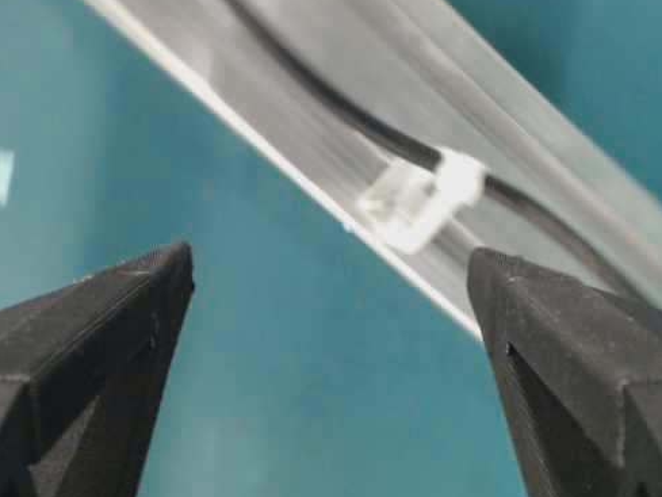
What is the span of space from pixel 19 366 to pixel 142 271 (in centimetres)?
4.2

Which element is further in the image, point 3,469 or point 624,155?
point 624,155

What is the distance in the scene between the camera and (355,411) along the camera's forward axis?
264mm

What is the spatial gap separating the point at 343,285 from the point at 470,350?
0.043 meters

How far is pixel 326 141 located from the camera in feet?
0.801

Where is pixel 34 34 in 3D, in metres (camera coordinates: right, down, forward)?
(-0.083, -0.060, 0.245)

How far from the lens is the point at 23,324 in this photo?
0.100 meters

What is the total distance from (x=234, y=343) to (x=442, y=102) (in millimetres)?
92

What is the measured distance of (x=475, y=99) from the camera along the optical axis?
24.8 centimetres

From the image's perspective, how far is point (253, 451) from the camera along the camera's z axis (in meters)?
0.262

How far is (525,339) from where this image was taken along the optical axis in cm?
11.9

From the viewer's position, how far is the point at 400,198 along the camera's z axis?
0.222 meters

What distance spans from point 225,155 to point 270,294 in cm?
4.3

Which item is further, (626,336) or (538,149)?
(538,149)

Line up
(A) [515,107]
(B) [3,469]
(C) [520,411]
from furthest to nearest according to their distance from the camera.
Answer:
(A) [515,107] → (C) [520,411] → (B) [3,469]

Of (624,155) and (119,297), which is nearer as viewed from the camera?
(119,297)

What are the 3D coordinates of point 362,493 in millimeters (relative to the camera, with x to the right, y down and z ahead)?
(9, 74, 266)

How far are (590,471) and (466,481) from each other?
159 millimetres

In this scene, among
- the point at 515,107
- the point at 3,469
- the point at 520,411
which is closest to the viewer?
the point at 3,469

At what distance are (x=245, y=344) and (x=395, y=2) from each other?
107 millimetres

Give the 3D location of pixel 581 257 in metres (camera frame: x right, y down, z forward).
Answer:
(0.073, 0.003, 0.256)

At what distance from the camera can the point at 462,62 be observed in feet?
0.807

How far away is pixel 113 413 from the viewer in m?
0.121
